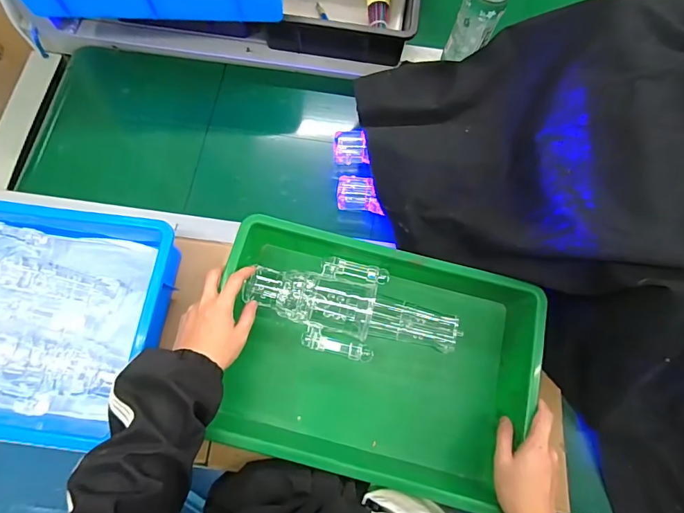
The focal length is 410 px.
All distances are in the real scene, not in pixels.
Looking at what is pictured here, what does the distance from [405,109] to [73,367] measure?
572 millimetres

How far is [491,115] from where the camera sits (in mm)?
603

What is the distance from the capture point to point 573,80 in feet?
1.82

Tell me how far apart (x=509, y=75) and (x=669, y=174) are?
0.868ft

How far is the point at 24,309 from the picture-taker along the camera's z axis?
21.94 inches

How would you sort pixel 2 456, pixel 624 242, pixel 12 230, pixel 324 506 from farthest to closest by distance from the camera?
pixel 2 456, pixel 12 230, pixel 624 242, pixel 324 506

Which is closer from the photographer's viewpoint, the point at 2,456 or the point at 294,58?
the point at 294,58

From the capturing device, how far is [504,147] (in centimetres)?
58.8

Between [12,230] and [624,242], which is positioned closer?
[624,242]

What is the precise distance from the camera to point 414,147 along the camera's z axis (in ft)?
1.84

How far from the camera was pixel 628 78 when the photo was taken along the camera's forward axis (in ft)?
1.60

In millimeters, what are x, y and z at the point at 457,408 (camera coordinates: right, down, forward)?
(161, 209, 585)

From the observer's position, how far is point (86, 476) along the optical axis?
381 millimetres

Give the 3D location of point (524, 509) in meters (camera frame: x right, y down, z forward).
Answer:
(0.195, 0.266, 0.454)

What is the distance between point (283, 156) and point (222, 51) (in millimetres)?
262

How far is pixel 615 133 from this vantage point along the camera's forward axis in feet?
1.64

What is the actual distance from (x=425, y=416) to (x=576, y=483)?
241mm

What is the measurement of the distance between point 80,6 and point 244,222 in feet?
1.40

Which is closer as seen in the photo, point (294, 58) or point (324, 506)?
point (324, 506)

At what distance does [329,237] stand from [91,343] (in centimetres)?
35.2

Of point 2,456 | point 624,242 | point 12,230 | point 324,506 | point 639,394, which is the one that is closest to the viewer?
point 324,506

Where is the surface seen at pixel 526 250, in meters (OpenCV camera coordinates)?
(0.223, -0.009, 0.493)

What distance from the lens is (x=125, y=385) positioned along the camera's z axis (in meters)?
0.44
